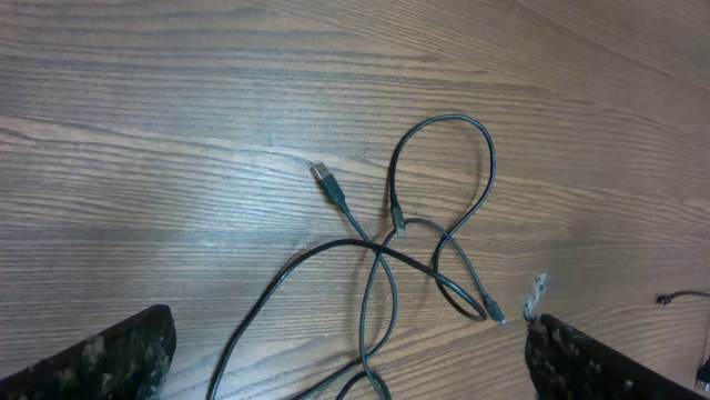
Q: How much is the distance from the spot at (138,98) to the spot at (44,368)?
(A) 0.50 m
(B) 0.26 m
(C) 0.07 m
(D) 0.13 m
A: (B) 0.26 m
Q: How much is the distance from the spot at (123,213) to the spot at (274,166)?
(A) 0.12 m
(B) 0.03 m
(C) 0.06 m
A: (A) 0.12 m
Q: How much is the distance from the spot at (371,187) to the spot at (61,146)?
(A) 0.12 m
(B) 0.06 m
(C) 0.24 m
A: (C) 0.24 m
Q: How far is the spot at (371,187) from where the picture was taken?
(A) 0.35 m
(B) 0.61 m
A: (A) 0.35 m
